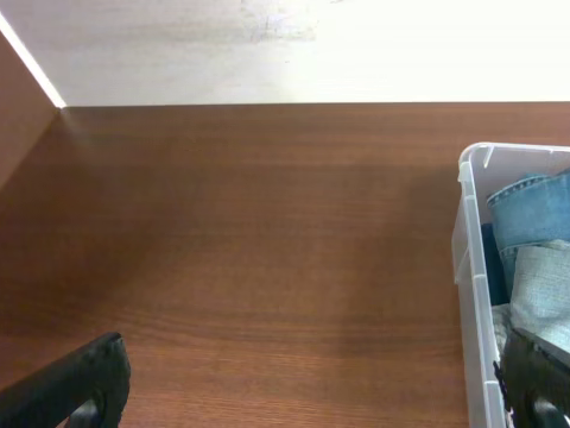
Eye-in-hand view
What is the distance between the camera and the point at <378, 397>?
[a] 1181 mm
[b] 210 mm
[c] 664 mm
[d] 374 mm
[d] 374 mm
How far is the point at <62, 225> from where the picture was taken?
[a] 1036 mm
[b] 572 mm
[b] 572 mm
How far would I have to move to get from the point at <236, 176> to the point at <19, 201> in a straight line?
[a] 165 mm
[b] 41 mm
[c] 82 mm
[d] 332 mm
[d] 332 mm
depth of the point at <515, 369>
[a] 85 mm
[b] 182 mm
[a] 85 mm
